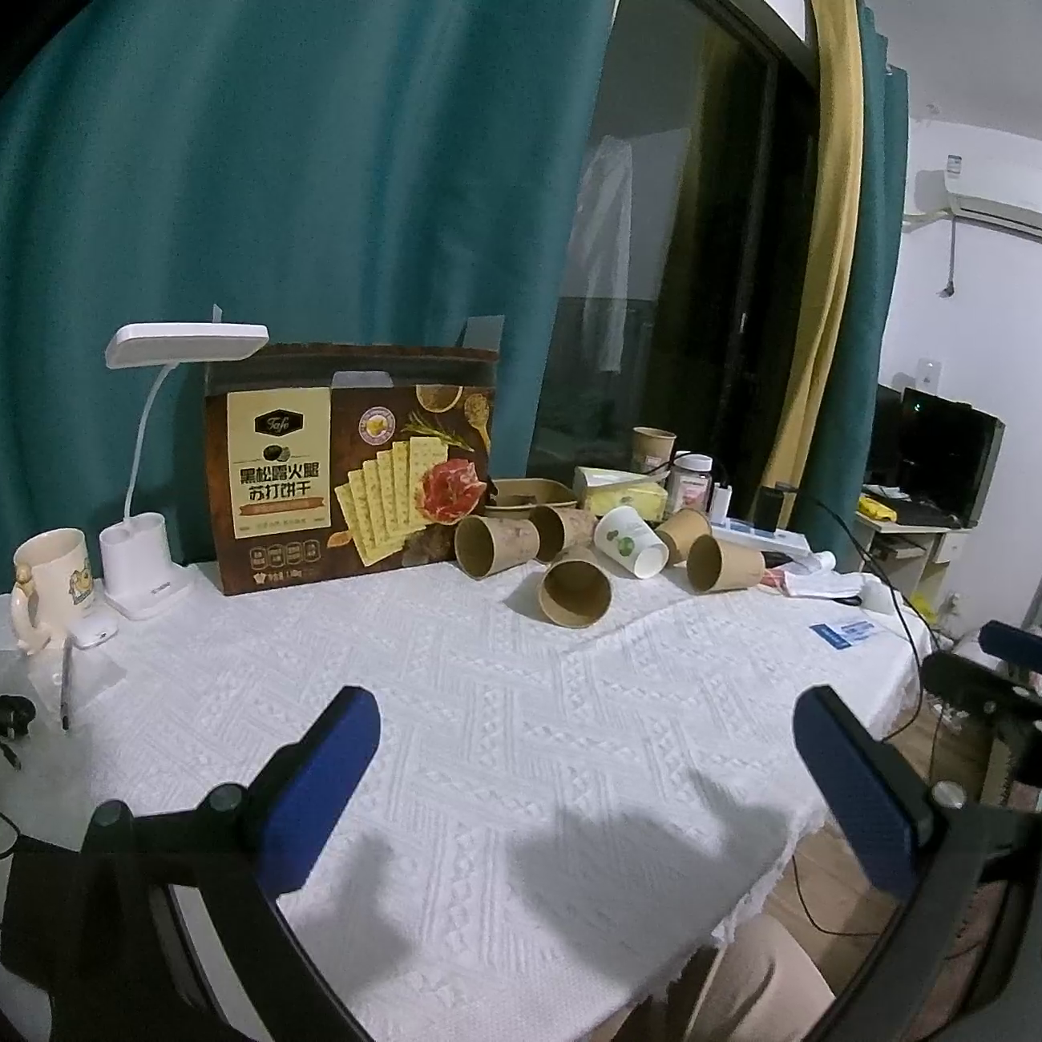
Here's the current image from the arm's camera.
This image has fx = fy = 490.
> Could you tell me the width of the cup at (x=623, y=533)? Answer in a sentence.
It's about 62 millimeters across.
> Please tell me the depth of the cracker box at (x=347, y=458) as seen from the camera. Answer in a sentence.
Its depth is about 474 millimeters.
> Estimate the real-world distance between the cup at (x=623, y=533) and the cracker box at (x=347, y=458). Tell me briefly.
350 millimeters or so.
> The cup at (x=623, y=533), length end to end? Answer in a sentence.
It measures roughly 104 millimeters.
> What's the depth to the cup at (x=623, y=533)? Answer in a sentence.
I'd say 636 millimeters.
